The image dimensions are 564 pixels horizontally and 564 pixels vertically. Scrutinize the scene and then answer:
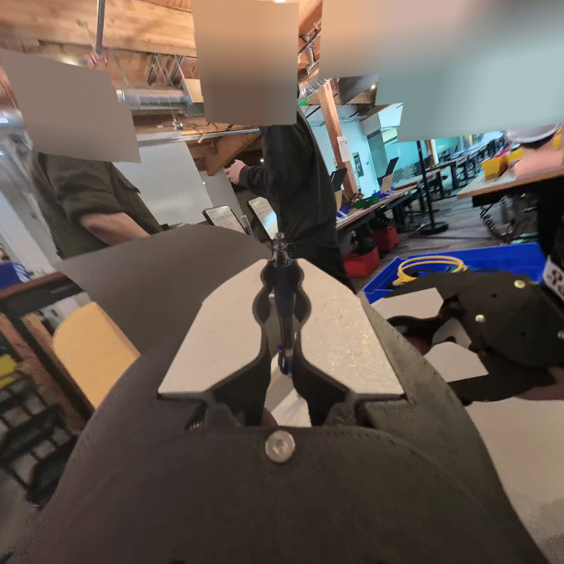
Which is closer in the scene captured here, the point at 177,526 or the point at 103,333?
the point at 177,526

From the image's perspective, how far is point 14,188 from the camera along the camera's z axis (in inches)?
119.80

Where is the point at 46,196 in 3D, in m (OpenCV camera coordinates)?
(-0.786, -0.287, 0.790)

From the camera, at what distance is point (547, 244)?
4.532 ft

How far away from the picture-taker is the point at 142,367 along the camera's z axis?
0.228 ft

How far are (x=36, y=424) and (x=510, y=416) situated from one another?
227.3 centimetres

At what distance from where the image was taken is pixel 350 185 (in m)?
4.456

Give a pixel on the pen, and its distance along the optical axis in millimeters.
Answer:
(283, 302), 137 millimeters

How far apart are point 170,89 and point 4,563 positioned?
3959 millimetres

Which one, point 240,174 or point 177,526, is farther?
point 240,174

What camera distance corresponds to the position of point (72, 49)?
250.6 cm

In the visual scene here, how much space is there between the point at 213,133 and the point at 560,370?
5459 millimetres

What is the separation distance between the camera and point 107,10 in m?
2.183

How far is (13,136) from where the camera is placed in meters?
2.096

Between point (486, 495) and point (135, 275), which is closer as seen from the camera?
point (486, 495)

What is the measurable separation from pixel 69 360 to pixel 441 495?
1.086ft

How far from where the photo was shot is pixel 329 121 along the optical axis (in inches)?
166.12

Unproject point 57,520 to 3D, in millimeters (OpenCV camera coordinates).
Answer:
(-40, 43, 43)
